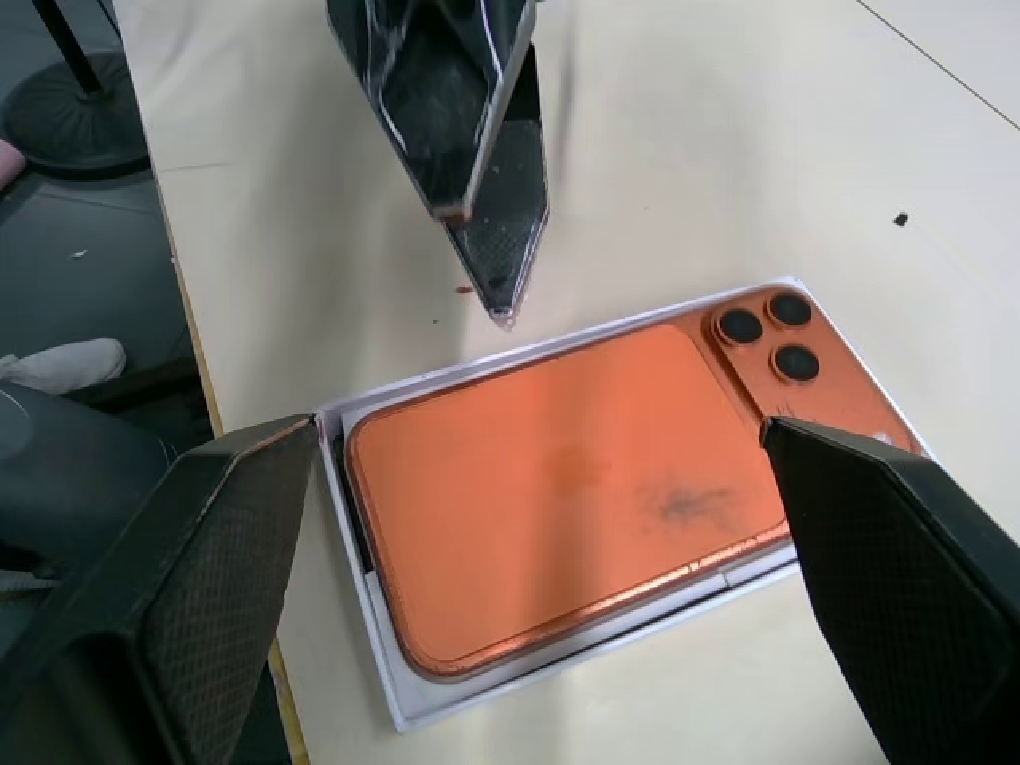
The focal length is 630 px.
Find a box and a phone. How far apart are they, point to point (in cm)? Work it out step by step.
Box: pixel (392, 692), depth ≈ 16.5 cm
Phone: pixel (574, 480), depth ≈ 19.1 cm
Offset across the image ≈ 7.3 cm
Depth offset = 19.1 - 16.5 = 2.6 cm
Total distance = sqrt(offset across the image^2 + depth offset^2) = sqrt(7.3^2 + 2.6^2) = 7.7 cm
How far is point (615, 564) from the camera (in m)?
0.177
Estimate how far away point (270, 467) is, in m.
0.081
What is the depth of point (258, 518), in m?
0.076
